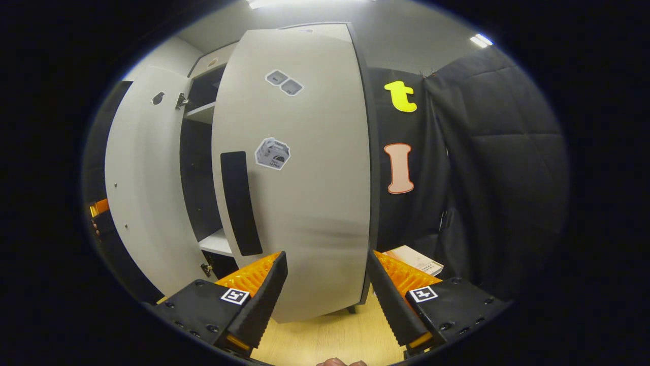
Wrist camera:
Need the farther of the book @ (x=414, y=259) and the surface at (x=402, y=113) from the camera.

the surface at (x=402, y=113)

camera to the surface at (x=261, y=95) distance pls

197mm

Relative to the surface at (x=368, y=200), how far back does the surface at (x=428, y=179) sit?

535mm

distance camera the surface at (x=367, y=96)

241mm

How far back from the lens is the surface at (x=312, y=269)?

263mm

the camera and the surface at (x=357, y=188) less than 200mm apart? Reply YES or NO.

NO

